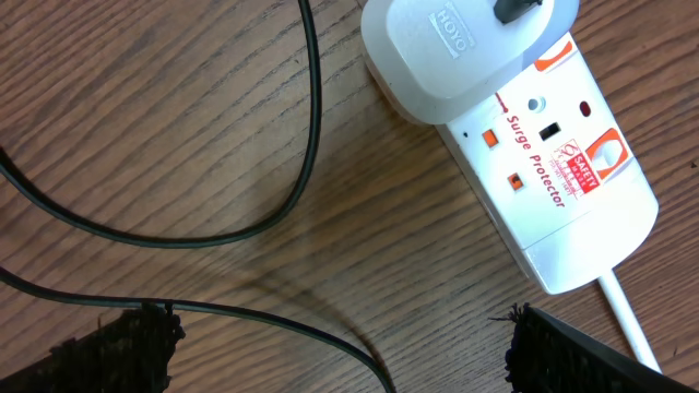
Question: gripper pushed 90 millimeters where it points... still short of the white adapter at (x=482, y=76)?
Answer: no

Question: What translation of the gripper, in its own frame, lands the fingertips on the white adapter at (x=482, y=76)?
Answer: The gripper should go 4.3 centimeters to the right, 5.9 centimeters up and 4.6 centimeters forward.

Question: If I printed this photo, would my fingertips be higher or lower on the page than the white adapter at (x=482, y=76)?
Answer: The fingertips are lower in the photo.

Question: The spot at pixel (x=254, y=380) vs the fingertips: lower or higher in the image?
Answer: In the image, the spot at pixel (x=254, y=380) appears lower than the fingertips.

